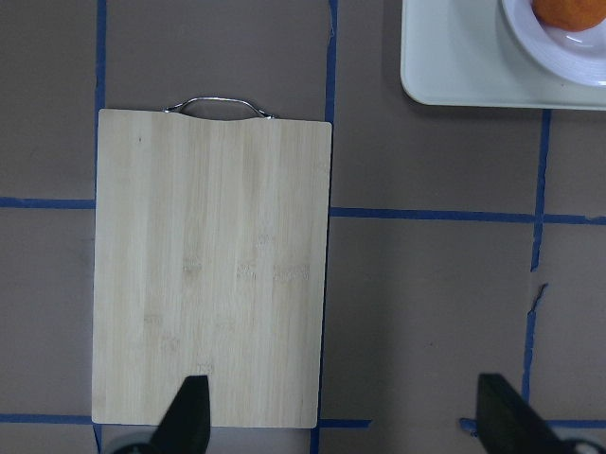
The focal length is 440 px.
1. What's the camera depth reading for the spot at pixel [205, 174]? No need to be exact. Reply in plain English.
From the lens, the spot at pixel [205, 174] is about 46 centimetres away.
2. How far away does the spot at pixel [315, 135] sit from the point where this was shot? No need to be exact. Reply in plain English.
The range from the camera to the spot at pixel [315, 135] is 46 centimetres.
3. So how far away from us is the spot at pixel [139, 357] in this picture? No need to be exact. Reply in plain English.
From the look of it, the spot at pixel [139, 357] is 47 centimetres from the camera.
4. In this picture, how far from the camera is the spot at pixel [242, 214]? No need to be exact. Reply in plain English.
The camera sees the spot at pixel [242, 214] at a depth of 46 centimetres.
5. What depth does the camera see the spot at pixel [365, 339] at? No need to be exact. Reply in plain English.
From the lens, the spot at pixel [365, 339] is about 49 centimetres away.
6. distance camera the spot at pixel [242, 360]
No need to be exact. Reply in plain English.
The estimated depth of the spot at pixel [242, 360] from the camera is 47 centimetres.
